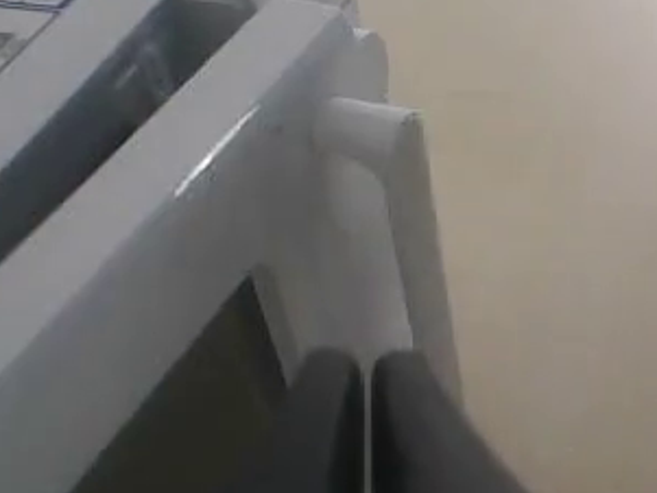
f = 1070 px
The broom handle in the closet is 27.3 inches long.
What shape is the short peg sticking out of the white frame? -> It is roughly cylindrical.
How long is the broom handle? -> The broom handle is 27.3 inches long.
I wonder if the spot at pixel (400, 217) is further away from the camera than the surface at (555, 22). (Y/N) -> N
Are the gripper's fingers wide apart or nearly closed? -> nearly closed
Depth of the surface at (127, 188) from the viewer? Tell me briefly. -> Estimated at 29.3 centimeters.
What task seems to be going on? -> The gripper seems to be moving up to a white framed object, perhaps to grip or move part of it.
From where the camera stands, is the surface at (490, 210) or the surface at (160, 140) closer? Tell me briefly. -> The surface at (160, 140) is in front.
